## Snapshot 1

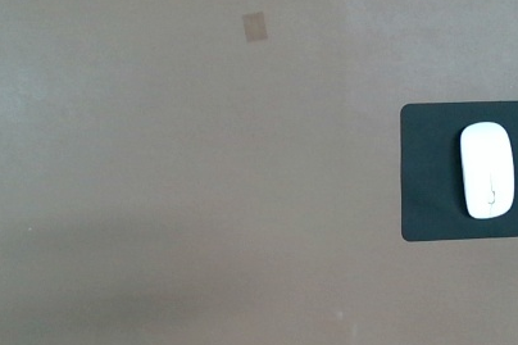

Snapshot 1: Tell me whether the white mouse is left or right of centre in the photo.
Right
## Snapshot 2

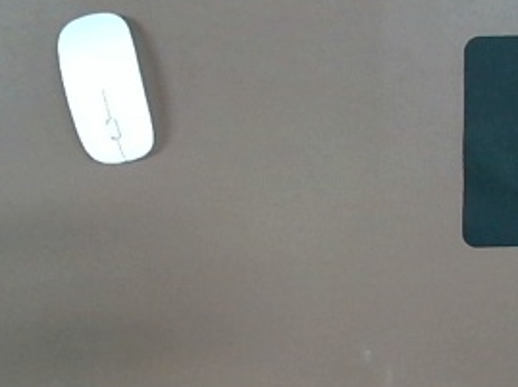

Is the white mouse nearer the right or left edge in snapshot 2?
Left
